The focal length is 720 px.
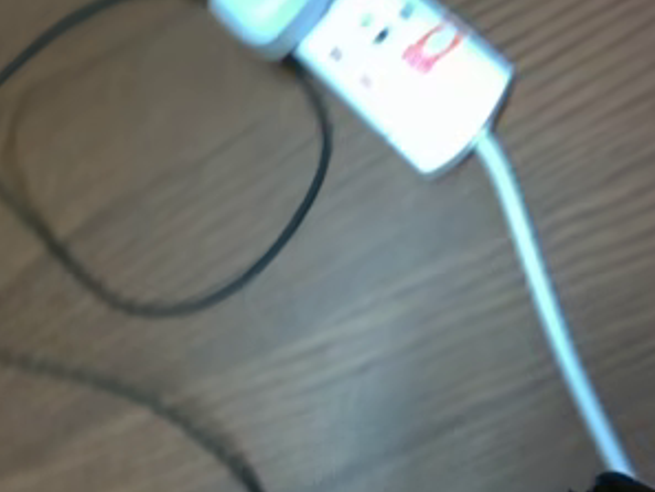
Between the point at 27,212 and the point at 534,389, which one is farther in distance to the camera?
the point at 27,212

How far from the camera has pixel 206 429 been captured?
395 mm

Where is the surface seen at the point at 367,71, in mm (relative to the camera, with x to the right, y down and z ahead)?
(19, -91, 378)

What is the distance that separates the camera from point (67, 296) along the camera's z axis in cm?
42.0

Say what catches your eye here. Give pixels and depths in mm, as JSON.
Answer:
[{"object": "socket", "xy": [387, 38], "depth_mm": 377}]

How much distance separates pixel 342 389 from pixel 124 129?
0.20 metres

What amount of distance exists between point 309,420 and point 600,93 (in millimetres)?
225

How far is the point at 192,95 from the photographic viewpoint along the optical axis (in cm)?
42.1

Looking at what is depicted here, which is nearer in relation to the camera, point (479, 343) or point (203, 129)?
point (479, 343)

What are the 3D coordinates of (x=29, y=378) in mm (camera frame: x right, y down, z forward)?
(-182, 81, 417)

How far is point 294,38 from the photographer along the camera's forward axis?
378 mm

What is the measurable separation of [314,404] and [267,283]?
0.07 meters

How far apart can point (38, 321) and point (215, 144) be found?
0.15 metres

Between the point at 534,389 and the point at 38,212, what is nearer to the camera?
the point at 534,389

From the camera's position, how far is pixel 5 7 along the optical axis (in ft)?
1.49

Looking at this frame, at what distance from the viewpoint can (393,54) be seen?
1.230ft

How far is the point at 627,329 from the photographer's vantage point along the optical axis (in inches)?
14.34

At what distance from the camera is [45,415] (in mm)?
413
